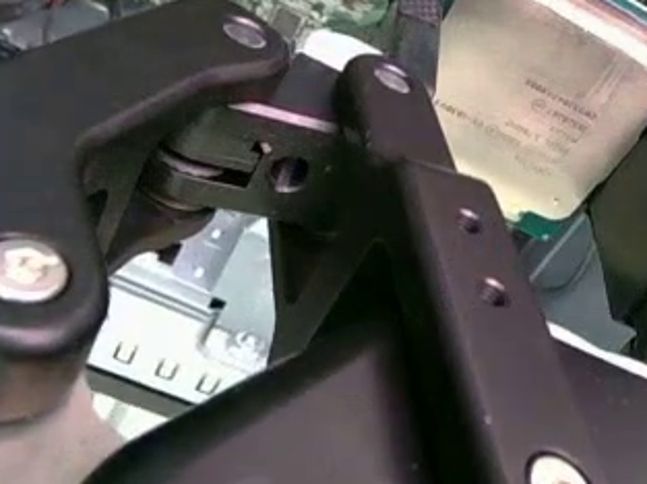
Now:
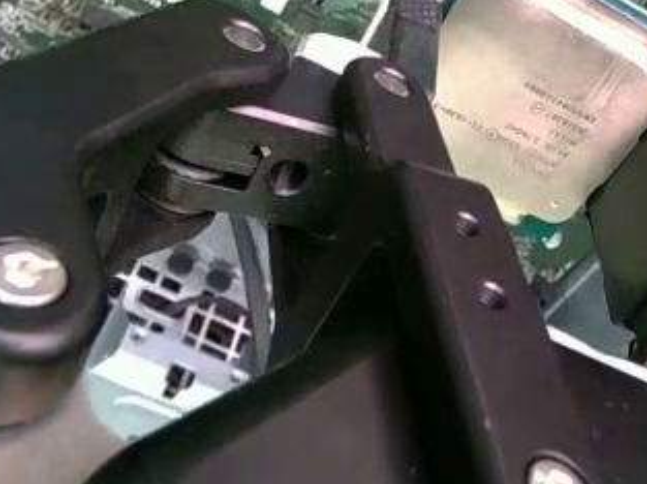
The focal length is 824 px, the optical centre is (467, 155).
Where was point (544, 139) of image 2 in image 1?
moved
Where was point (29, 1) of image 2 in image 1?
out of view
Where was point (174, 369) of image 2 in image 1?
hidden
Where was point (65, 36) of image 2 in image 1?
out of view
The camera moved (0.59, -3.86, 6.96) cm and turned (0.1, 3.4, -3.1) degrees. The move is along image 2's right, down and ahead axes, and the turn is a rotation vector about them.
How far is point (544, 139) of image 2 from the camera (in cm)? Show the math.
In image 1: it moved, so can't triangulate
Depth by eye ≈ 15.0 cm
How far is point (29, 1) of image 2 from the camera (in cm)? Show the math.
In image 1: out of view, so can't triangulate
Depth by eye ≈ 26.1 cm
